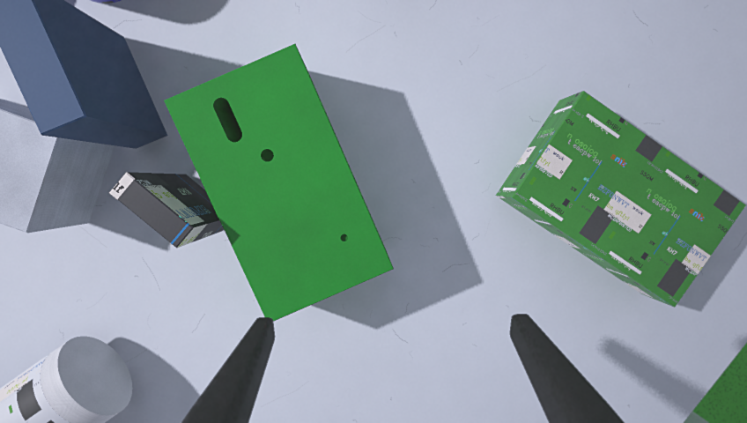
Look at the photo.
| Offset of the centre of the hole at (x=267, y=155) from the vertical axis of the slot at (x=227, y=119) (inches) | 1.3 inches |
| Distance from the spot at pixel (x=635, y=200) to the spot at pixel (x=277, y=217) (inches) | 10.3 inches |
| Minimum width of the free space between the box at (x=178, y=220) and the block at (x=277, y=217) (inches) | 0.4 inches |
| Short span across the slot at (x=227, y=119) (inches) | 0.4 inches |
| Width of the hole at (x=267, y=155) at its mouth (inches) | 0.3 inches |
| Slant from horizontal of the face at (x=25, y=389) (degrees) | 39° |
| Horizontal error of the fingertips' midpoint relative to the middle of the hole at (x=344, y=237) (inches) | 1.1 inches |
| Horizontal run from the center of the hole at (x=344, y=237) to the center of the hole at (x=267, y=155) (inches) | 2.9 inches |
